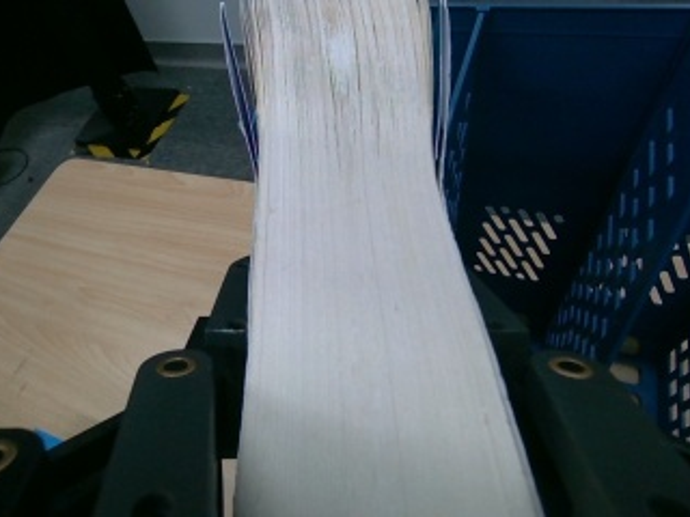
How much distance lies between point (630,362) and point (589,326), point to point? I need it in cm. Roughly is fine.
16 centimetres
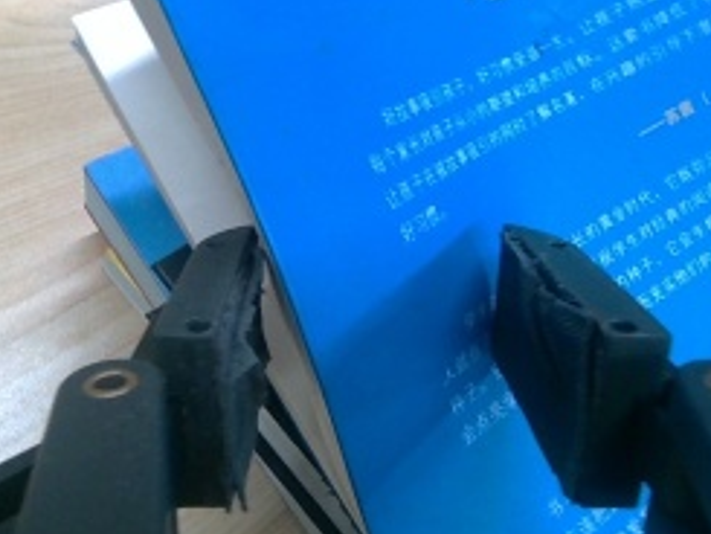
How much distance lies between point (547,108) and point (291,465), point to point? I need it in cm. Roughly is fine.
10 centimetres
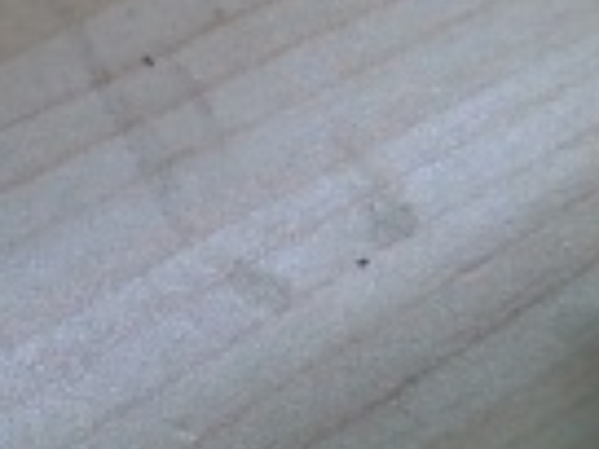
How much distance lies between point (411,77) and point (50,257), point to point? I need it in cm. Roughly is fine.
5 centimetres
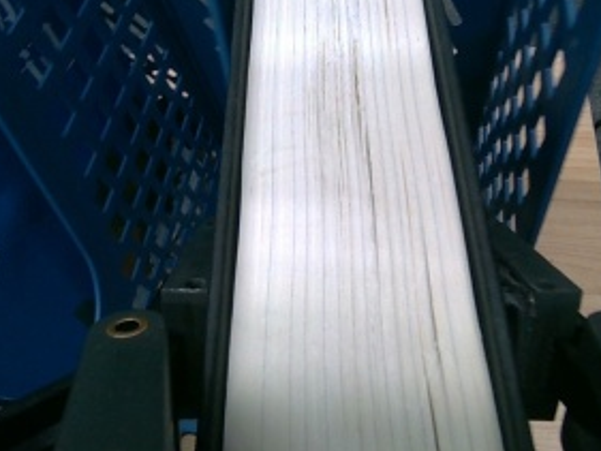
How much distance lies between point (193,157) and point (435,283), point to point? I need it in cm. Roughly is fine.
23 centimetres
